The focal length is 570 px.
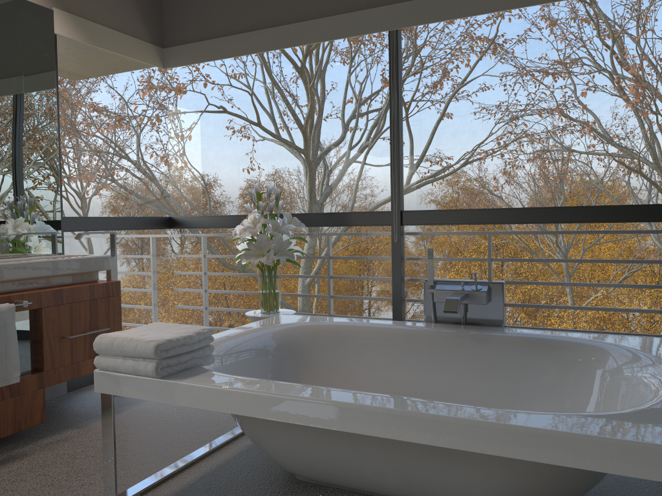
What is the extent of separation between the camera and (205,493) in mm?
2179

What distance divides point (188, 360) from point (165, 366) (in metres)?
0.11

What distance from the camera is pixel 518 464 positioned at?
5.51 feet

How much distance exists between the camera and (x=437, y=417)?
1.52 m

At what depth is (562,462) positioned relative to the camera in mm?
1388

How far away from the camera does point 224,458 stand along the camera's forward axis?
2.49 m

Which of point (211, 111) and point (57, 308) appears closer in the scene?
point (57, 308)

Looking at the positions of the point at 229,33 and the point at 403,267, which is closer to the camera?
the point at 229,33

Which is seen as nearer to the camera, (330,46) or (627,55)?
(627,55)

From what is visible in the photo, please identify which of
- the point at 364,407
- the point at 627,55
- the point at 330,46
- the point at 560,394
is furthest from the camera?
the point at 330,46

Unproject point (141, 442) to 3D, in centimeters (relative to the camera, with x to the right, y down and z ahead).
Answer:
(-89, 94, 270)

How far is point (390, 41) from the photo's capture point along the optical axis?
138 inches

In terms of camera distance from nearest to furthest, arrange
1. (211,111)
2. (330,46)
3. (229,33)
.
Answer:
(229,33) < (211,111) < (330,46)

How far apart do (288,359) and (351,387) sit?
335mm

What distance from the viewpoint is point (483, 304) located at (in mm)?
2749

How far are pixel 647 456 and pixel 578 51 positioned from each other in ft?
14.3

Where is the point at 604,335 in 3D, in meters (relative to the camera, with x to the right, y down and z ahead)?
(1.19, 0.41, 2.50)

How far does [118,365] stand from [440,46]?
4.49 m

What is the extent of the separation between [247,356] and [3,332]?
1.08 meters

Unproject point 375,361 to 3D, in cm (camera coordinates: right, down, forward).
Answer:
(22, 58, 278)

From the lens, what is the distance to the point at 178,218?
170 inches

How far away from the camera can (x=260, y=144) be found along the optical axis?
6285 millimetres

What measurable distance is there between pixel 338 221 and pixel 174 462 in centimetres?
184
